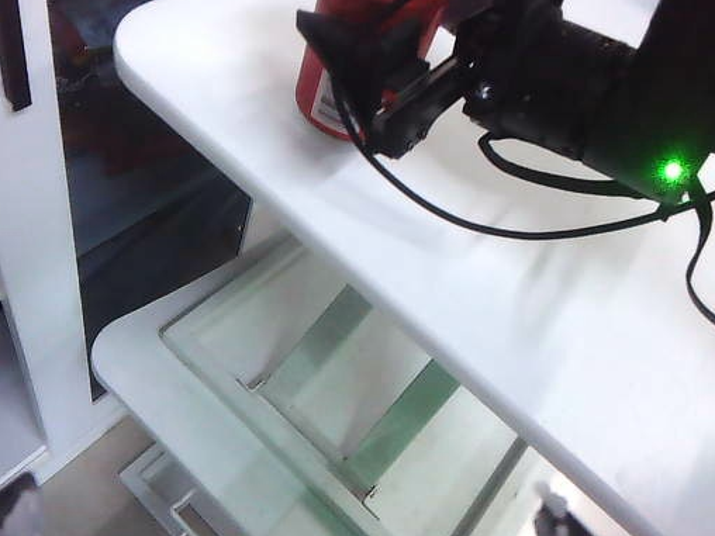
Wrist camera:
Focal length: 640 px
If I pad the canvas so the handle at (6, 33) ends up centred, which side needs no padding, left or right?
Right
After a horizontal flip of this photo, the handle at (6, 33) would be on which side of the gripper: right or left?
Right
